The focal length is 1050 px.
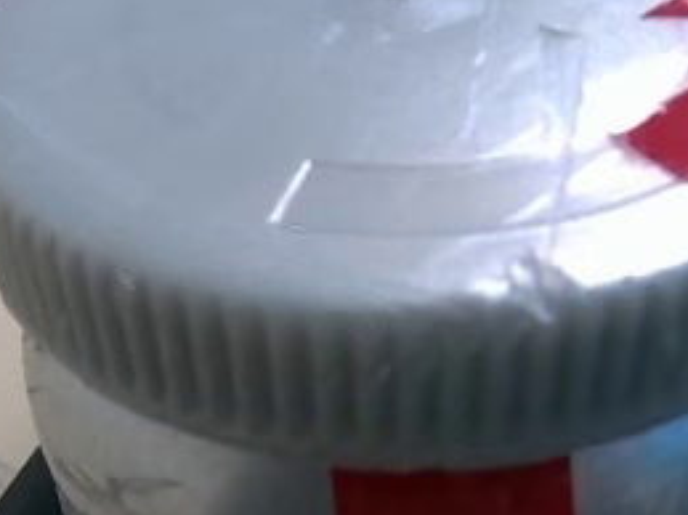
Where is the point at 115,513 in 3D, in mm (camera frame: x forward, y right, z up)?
(70, -16, -18)

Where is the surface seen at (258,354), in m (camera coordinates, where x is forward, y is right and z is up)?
(0.055, -0.004, -0.005)

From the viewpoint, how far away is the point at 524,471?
6.0cm

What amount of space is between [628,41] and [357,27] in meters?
0.02

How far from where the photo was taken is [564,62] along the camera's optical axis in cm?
6.6

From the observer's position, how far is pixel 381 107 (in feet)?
0.21

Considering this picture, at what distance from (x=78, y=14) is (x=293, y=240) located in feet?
0.09

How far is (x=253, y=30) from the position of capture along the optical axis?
2.78 inches

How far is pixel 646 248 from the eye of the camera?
0.05 metres

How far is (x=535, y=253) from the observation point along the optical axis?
0.05 meters

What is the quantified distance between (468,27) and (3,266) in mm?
33

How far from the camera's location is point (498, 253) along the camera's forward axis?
0.179 feet

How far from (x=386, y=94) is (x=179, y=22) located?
16 millimetres

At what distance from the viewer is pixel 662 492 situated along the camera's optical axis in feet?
0.21

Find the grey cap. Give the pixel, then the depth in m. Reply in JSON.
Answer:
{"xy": [426, 142], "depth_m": 0.061}
